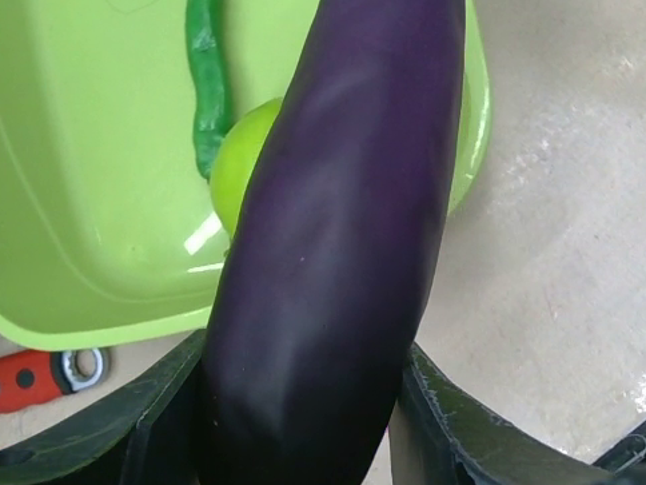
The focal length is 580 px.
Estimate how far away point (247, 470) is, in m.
0.109
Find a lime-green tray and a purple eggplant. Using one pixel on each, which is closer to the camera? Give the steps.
Lime-green tray: at (28, 310), depth ≈ 29.5 cm
Purple eggplant: at (350, 218), depth ≈ 11.3 cm
Compare the depths: 11.3 < 29.5
Closer to the camera: purple eggplant
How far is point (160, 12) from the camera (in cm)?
35.4
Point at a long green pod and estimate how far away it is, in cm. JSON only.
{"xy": [206, 56], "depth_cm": 32.4}
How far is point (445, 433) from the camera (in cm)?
8.1
